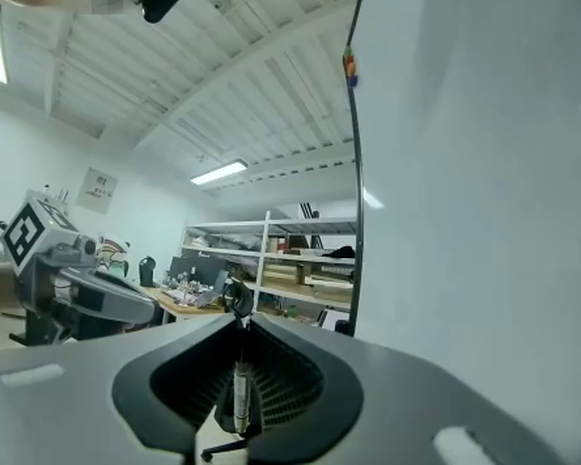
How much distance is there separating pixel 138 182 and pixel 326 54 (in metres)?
2.922

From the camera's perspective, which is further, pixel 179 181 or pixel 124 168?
pixel 179 181

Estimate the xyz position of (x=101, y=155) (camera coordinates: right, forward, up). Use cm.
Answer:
(-257.5, 183.1, 107.3)

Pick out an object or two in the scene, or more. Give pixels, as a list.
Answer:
- slim marker [238,396]

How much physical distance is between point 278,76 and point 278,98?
26.4 cm

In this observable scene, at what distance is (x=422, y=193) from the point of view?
190mm

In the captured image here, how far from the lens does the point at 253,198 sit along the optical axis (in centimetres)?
345.7

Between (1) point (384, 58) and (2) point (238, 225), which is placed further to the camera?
(2) point (238, 225)

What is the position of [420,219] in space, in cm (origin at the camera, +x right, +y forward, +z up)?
(13.2, 19.2, 1.1)

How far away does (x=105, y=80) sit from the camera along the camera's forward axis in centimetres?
114.8

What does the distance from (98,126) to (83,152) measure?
1.644ft

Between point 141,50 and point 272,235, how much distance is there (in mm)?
2661

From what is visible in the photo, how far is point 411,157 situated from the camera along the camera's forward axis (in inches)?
8.10

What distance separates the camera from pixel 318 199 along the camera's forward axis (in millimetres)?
3096

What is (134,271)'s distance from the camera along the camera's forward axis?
92.19 inches

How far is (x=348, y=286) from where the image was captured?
1828mm

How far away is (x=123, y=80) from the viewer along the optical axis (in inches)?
49.18

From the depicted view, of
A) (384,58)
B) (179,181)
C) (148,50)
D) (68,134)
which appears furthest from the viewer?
(179,181)
